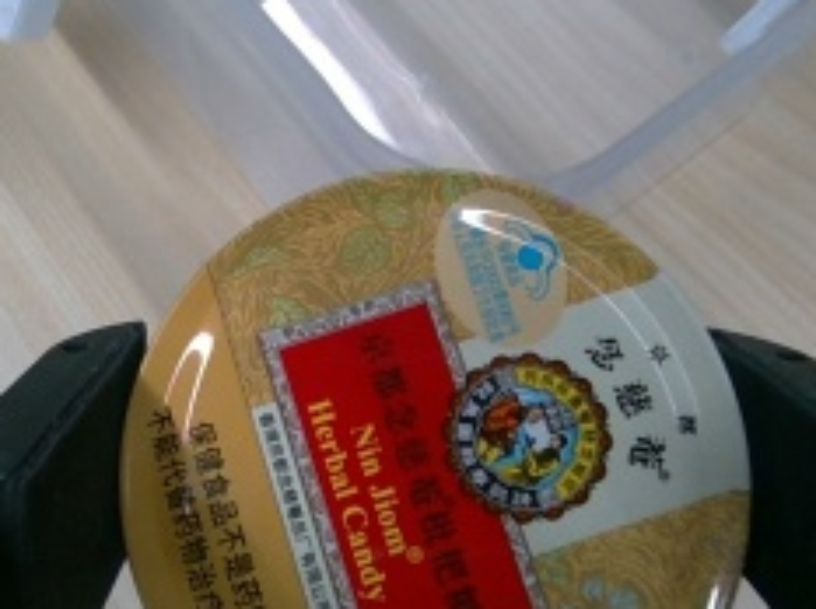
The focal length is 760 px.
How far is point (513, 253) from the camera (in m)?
0.082
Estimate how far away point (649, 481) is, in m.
0.078
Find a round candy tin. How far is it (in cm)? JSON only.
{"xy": [439, 477], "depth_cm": 7.8}
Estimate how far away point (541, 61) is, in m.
0.263
